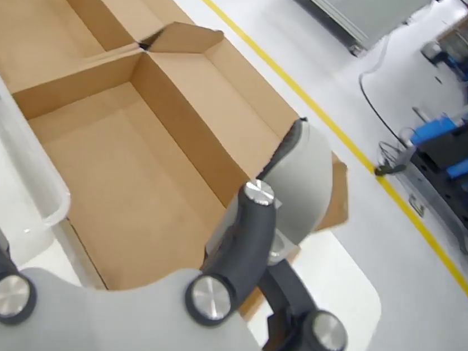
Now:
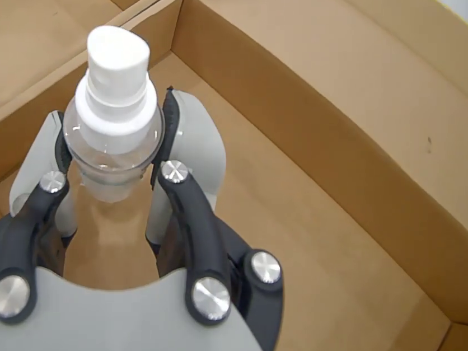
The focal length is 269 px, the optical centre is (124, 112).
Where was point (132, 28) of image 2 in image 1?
[116, 59]
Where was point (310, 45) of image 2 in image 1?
[198, 91]
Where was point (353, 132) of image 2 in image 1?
[206, 130]
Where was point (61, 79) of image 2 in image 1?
[77, 72]
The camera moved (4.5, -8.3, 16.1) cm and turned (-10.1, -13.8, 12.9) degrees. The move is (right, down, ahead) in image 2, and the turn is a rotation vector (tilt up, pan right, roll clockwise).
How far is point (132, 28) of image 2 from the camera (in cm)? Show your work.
In image 1: (116, 59)
Lens distortion: small
With the camera's turn undone = (116, 59) rotated by (10.1, 13.8, -12.9) degrees = (164, 2)
Disparity in x = 164 - 132 = 32 px
Pixels from centre = 164 - 124 = 40 px
Depth = (focal length * move right - pixels from centre * move ahead) / disparity = (269 * 4.5 - 40 * 16.1) / 32 = (1210.5 - 644) / 32 = 566.5 / 32 = 17.7 cm
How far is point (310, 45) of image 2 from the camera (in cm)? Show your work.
In image 1: (198, 91)
Lens distortion: too large to triangulate
Depth ~ 19.3 cm
